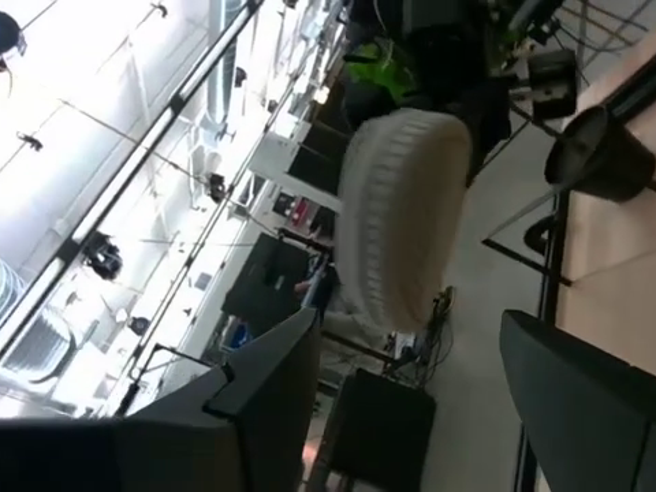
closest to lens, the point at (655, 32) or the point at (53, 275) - The point at (655, 32)
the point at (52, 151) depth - 3.31 m
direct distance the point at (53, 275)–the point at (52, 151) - 1.19 m
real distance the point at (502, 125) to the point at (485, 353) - 2.43 m
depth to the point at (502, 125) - 0.33 m
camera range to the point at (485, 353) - 2.51 m
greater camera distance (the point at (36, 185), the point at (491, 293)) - The point at (36, 185)
